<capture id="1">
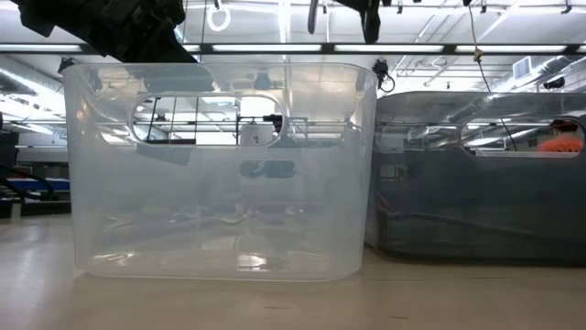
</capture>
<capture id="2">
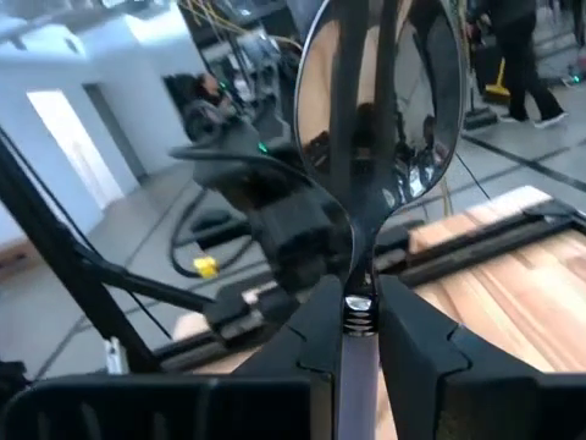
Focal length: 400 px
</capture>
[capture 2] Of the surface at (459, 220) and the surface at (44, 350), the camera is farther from the surface at (44, 350).
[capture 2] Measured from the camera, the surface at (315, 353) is 0.06 m away.
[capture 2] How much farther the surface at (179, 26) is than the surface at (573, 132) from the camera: 2.34 m.
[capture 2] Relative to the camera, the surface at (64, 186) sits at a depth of 5.10 m.
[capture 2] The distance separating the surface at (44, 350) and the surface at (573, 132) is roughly 4.24 m.
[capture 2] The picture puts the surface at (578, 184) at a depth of 2.29 m.
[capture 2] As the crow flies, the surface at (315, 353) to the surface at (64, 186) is 5.78 m.
